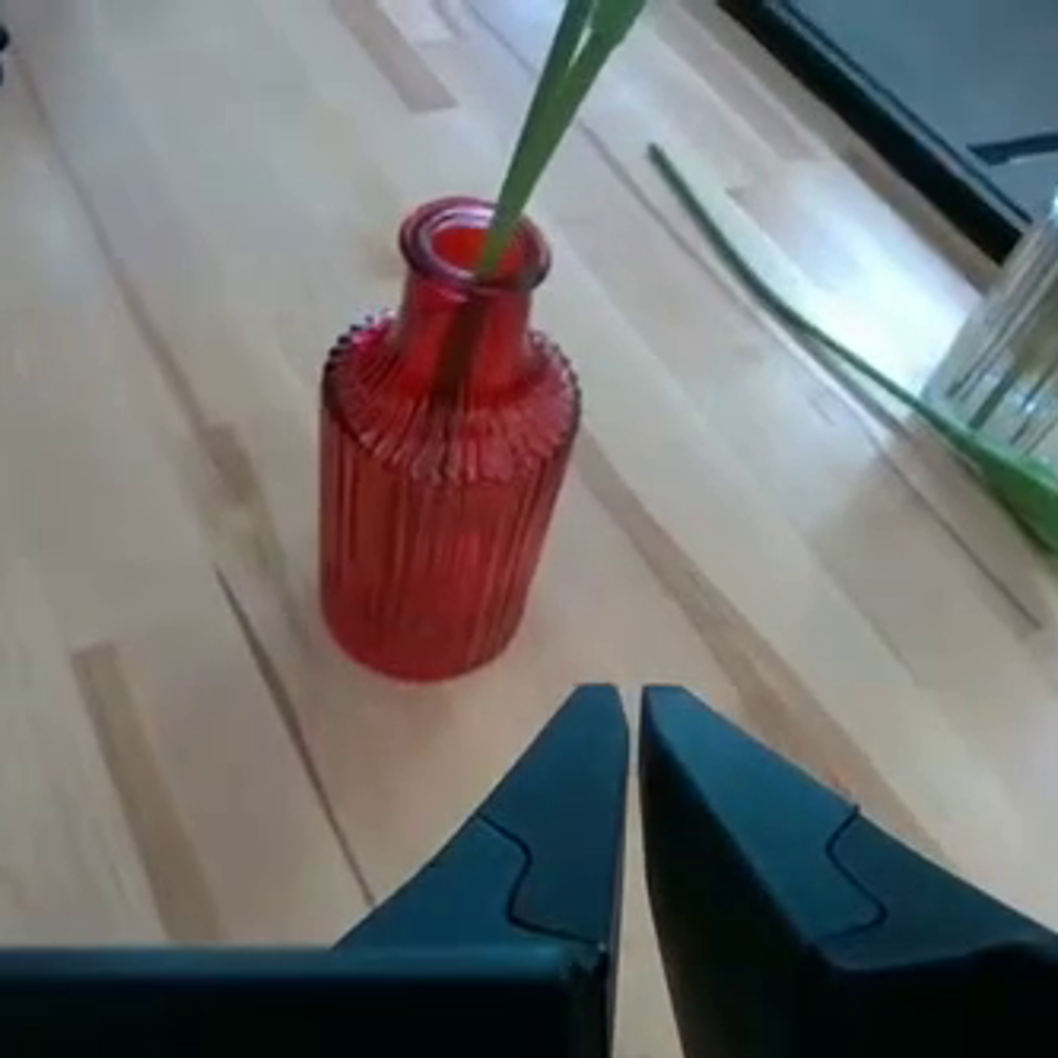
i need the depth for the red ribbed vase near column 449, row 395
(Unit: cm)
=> 21.4 centimetres
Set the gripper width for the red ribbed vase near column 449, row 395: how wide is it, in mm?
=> 56 millimetres
